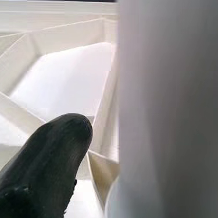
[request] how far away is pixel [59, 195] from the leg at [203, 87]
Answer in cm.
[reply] about 4.8 centimeters
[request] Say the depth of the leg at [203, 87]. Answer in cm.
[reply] about 4.2 centimeters
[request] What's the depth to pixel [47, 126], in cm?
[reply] about 8.1 centimeters
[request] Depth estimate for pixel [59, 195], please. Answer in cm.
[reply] about 6.7 centimeters
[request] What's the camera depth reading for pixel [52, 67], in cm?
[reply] about 25.5 centimeters
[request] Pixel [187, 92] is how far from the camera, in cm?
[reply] about 4.4 centimeters
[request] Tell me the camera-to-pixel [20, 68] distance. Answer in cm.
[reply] about 24.7 centimeters
